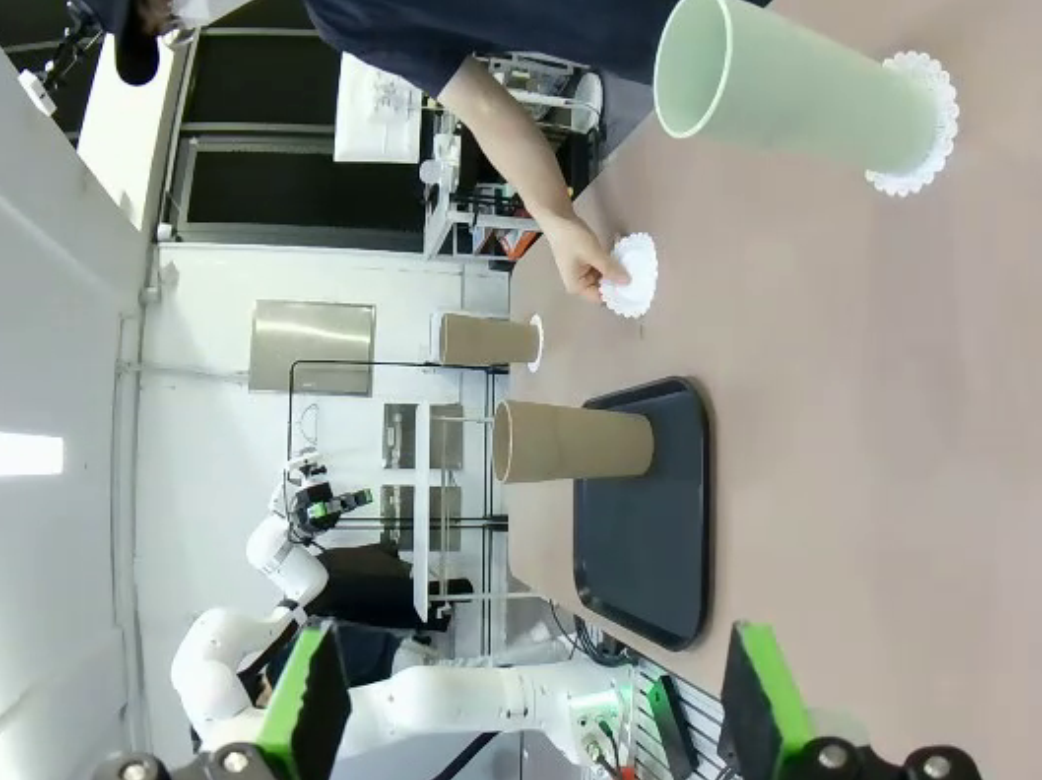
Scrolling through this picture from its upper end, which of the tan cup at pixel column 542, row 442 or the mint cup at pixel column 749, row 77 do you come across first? The mint cup.
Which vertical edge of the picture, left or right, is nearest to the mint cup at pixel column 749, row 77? Right.
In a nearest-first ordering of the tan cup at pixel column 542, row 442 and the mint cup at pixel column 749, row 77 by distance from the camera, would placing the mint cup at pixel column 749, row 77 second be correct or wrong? Wrong.
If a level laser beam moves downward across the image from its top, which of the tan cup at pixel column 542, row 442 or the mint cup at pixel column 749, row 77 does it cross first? The mint cup.
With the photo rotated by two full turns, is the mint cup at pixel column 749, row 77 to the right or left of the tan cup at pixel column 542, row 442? Right.
